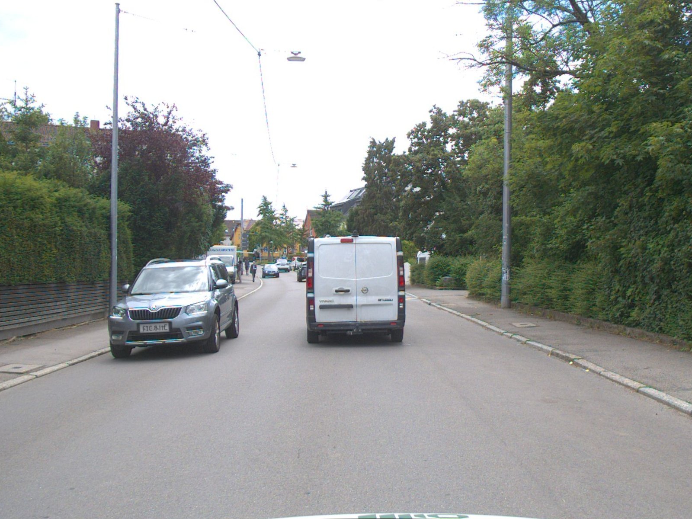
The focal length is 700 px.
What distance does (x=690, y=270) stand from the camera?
1169cm

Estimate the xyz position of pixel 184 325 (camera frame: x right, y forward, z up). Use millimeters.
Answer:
(-2720, 11970, -1073)

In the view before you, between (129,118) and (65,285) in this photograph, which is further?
(129,118)

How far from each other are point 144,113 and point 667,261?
18.0 metres

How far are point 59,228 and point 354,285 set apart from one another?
704 cm

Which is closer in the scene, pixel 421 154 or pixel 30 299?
pixel 30 299

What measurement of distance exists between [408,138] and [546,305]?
26342 millimetres

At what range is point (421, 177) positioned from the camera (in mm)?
41940

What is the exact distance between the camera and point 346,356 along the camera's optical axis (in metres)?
11.3

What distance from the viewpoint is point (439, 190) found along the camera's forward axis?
41733 mm

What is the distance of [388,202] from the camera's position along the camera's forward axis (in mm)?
74983

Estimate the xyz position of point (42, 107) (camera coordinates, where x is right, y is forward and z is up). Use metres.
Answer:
(-11.67, 27.38, 5.57)

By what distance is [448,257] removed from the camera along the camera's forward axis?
39.2 metres

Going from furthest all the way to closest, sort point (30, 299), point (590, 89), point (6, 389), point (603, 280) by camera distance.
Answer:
point (603, 280), point (30, 299), point (590, 89), point (6, 389)

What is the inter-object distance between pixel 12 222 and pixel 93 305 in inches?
191

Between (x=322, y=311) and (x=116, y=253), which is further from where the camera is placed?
(x=116, y=253)

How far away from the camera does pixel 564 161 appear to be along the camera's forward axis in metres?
16.7

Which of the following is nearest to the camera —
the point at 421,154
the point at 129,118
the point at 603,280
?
the point at 603,280

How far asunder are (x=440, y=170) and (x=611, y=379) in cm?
3210

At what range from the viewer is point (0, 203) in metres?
13.2

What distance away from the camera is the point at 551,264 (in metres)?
19.5

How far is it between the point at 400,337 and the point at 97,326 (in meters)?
8.23

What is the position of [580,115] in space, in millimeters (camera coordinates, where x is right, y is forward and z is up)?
(4910, 14412, 2874)
